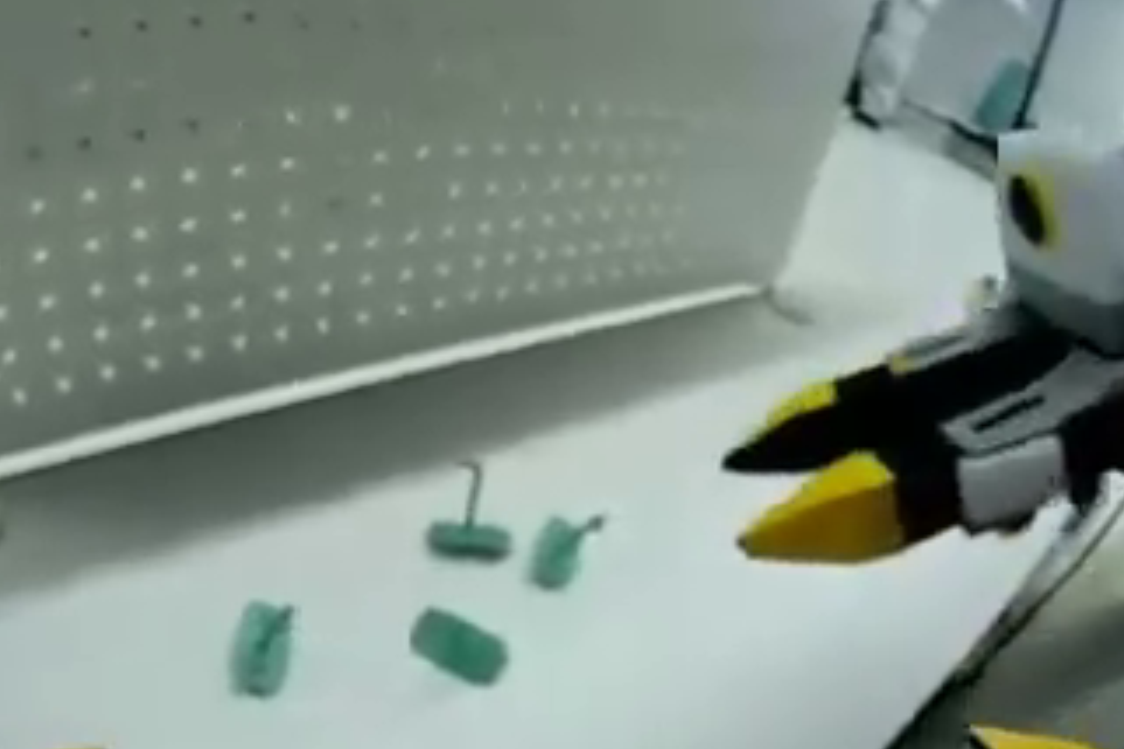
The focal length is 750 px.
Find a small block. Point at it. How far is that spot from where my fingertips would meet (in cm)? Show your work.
Where the fingertips would meet: pixel (517, 695), depth ≈ 12.4 cm
Small block: pixel (456, 645), depth ≈ 32.3 cm
Forward = object depth - fingertip depth = 32.3 - 12.4 = 19.9 cm
Right of the fingertips ≈ -3.1 cm
Down from the fingertips ≈ 5.7 cm
Straight-line distance = sqrt(forward^2 + right^2 + down^2) = sqrt(19.9^2 + (-3.1)^2 + 5.7^2) = 20.9 cm
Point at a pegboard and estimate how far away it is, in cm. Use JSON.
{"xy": [278, 57], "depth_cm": 30.9}
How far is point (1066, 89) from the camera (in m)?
3.626
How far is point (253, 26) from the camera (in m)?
0.291
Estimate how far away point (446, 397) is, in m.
0.476
